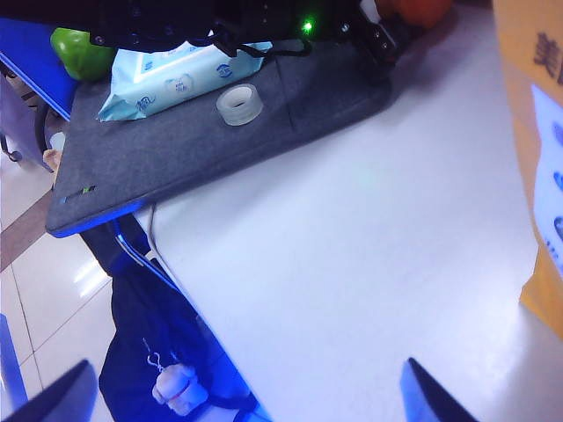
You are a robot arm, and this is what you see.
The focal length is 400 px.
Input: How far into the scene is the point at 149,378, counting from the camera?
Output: 103.6 centimeters
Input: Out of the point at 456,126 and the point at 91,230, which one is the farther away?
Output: the point at 91,230
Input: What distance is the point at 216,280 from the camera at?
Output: 35.6 centimeters
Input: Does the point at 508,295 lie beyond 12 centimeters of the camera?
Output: yes
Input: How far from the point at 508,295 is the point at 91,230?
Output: 93.7 centimeters
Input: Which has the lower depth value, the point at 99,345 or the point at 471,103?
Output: the point at 471,103
